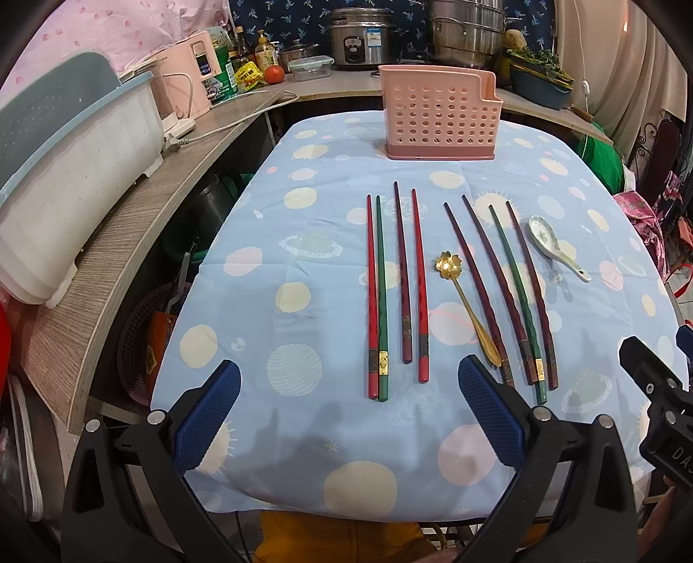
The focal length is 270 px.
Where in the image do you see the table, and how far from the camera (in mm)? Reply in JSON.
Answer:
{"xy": [269, 268], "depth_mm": 274}

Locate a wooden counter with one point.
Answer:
(113, 242)

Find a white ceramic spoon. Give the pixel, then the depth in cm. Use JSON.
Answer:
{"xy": [549, 242], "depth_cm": 24.9}

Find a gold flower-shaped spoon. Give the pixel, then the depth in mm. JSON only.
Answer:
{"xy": [465, 299], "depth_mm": 228}

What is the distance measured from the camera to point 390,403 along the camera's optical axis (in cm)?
18.4

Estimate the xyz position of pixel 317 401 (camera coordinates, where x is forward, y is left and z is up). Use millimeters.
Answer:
(191, 23, -93)

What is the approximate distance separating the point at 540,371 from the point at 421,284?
13.7 centimetres

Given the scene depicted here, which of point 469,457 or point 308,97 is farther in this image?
point 308,97

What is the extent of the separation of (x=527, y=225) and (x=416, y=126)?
208 millimetres

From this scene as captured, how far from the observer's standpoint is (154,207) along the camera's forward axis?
0.272 meters

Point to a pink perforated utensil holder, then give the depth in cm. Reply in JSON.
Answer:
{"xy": [439, 119], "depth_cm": 31.5}

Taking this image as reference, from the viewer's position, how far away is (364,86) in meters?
0.568

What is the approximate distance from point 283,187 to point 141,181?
0.271m

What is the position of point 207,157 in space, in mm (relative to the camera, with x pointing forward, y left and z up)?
(334, 214, 189)

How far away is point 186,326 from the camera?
24.3 cm

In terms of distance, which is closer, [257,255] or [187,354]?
[187,354]

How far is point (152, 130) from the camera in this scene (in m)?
0.296

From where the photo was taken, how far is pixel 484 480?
5.30 inches

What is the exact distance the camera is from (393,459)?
0.518ft

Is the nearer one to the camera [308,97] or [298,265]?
[298,265]

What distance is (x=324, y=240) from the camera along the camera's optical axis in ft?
0.949

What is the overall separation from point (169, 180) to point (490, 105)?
19.37 inches
